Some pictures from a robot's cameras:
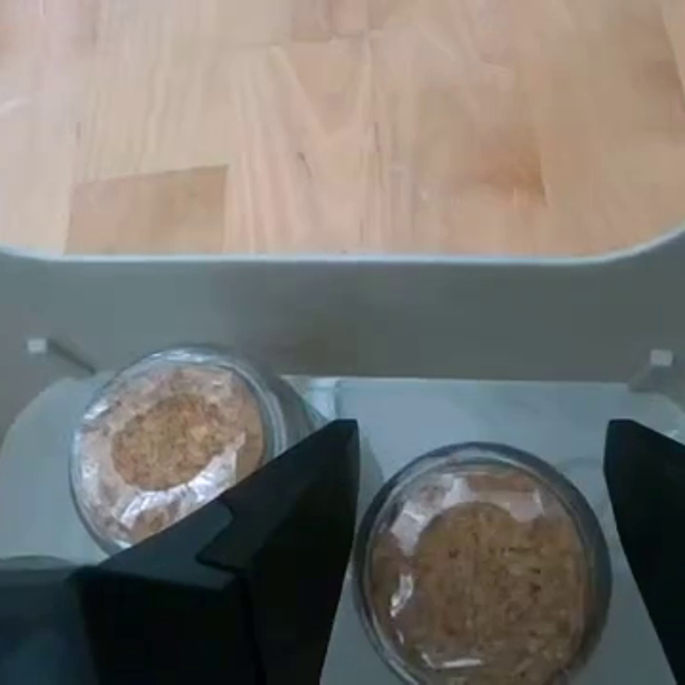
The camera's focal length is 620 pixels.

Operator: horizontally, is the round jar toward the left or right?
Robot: right
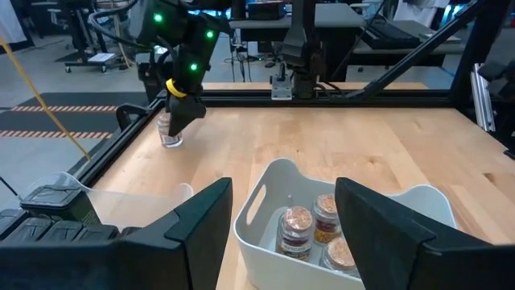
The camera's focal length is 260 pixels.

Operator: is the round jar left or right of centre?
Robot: left
